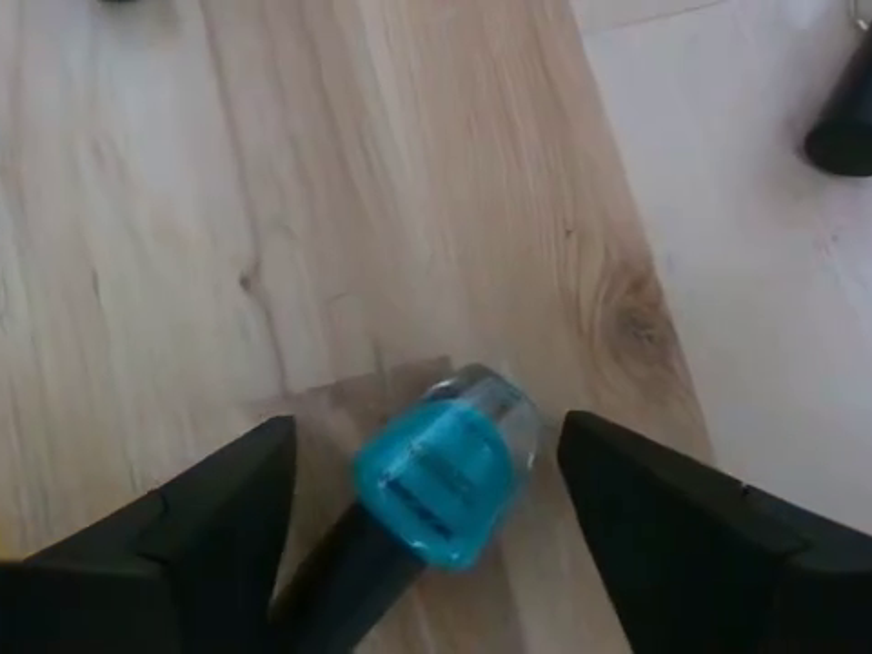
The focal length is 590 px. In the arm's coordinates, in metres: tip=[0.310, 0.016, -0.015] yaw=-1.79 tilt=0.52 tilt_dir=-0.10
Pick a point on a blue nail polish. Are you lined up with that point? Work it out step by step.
Blue nail polish: pixel (435, 480)
Going straight down, the gripper lands at: (437, 435)
Offset right in the image ≈ -0.001 m
Offset up in the image ≈ -0.006 m
Image right, in the arm's axes = (cos(yaw), sin(yaw)) = (cos(-1.79), sin(-1.79)) = (-0.217, -0.976)
Image up, in the arm's axes = (-sin(yaw), cos(yaw)) = (0.976, -0.217)
Move = offset right * image right + offset up * image up = -0.001 * (-0.217, -0.976) + (-0.006) * (0.976, -0.217) = (-0.006, 0.002) m
Goal = tip + move = (0.310, 0.016) + (-0.006, 0.002) = (0.304, 0.018) m
Distance to move = sqrt((-0.006)^2 + 0.002^2) = 0.006 m
Lined up (within 0.02 m)? 0.006 < 0.02, so yes
